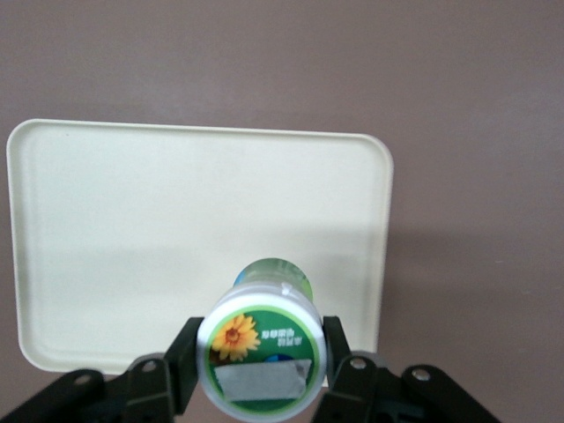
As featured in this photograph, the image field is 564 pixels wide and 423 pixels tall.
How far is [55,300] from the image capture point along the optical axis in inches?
14.43

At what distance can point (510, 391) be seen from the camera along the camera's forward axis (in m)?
0.376

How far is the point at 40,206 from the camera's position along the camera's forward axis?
1.161 feet

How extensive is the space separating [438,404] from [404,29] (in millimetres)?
341

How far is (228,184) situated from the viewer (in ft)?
1.143

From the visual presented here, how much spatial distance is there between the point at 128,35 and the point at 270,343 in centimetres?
33.8

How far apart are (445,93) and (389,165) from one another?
8.9cm

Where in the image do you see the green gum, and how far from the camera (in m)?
(262, 347), 0.132 m

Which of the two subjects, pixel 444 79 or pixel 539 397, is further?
pixel 539 397

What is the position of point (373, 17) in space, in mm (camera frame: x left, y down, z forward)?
(-84, -189, 327)

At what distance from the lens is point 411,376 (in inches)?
3.87

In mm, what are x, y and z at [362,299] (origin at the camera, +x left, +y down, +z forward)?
(-81, 93, 361)

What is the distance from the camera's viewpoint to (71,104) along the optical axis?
342mm

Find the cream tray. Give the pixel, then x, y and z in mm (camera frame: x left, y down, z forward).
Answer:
(176, 202), at (113, -10, 351)

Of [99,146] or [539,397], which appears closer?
[99,146]

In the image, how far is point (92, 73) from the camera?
338 mm

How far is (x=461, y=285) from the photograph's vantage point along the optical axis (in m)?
0.360

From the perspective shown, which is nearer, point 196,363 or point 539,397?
point 196,363

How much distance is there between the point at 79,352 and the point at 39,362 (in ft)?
0.148
